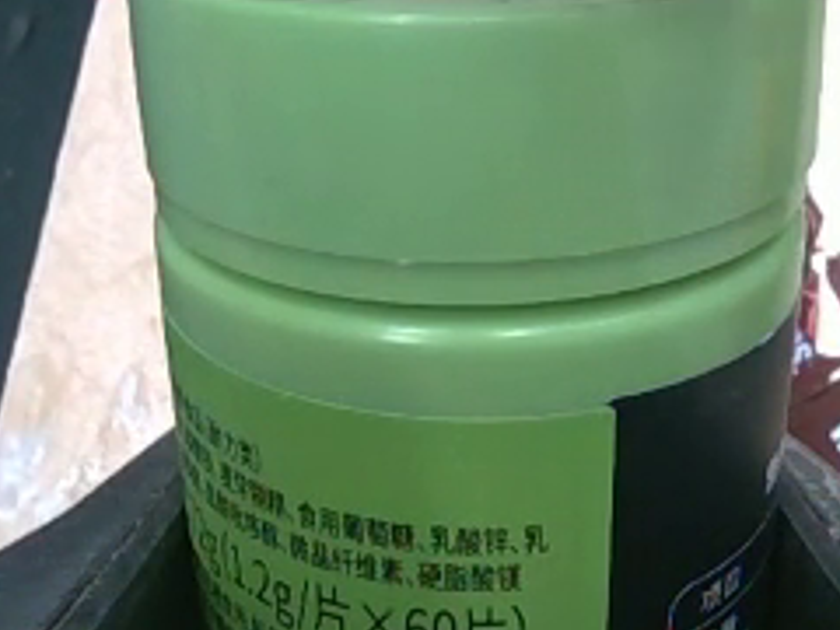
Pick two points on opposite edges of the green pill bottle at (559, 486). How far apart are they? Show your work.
Actual size ~ 4.3 cm
Opposite edges: (187, 486), (771, 486)
Size in pixels = 771 - 187 = 584 px
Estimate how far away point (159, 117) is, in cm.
8.9
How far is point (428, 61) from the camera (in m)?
0.08
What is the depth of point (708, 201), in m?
0.09
